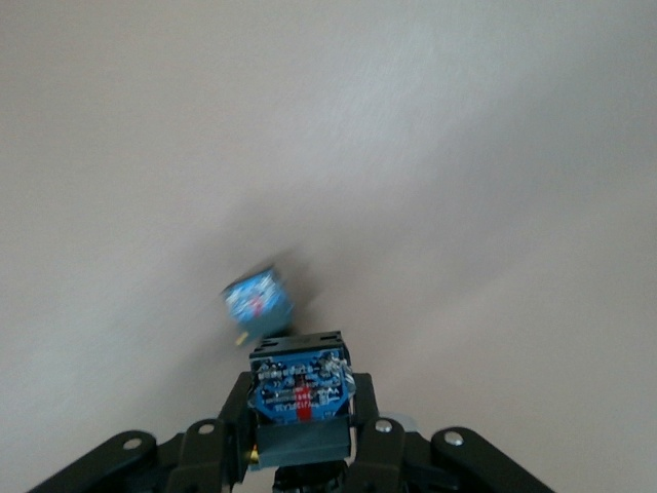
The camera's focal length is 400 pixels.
The camera is separated from the spot at pixel <139, 241> by 28.3 centimetres.
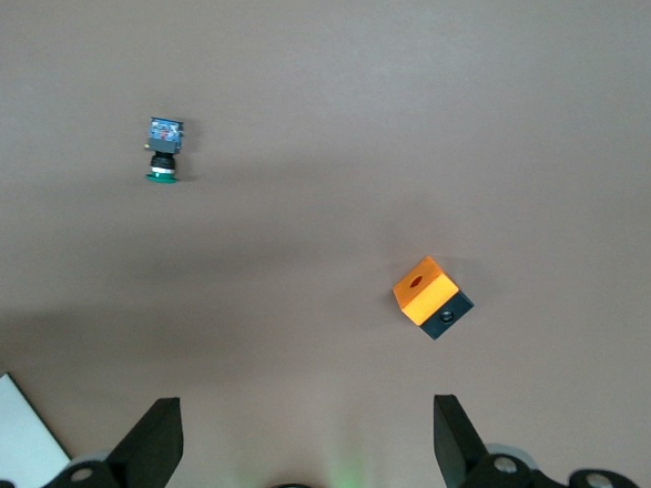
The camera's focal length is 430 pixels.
The camera is separated from the spot at pixel <16, 16> by 51.3 centimetres.
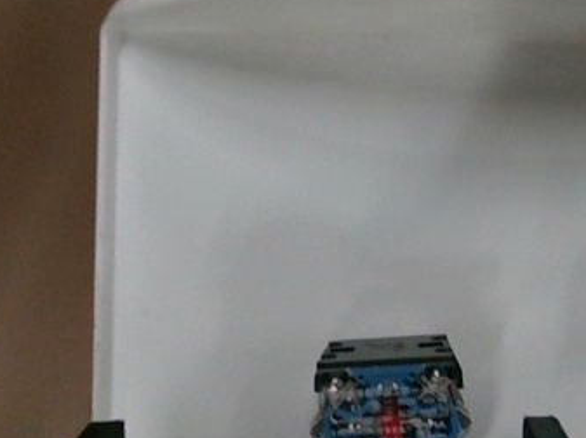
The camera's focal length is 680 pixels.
The camera is separated from the spot at pixel <157, 129> by 21.0 centimetres.
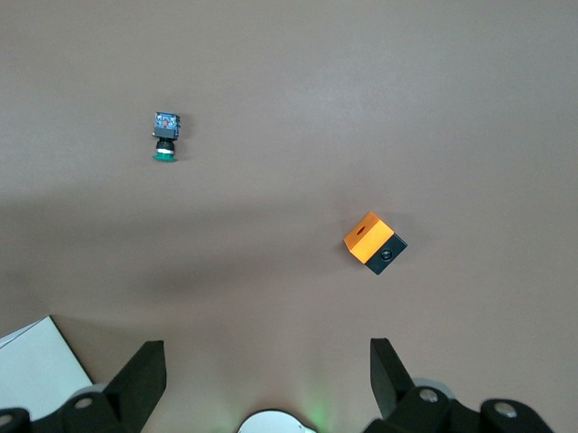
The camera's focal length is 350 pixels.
The camera is separated from the spot at pixel <69, 372> by 66.5 centimetres.
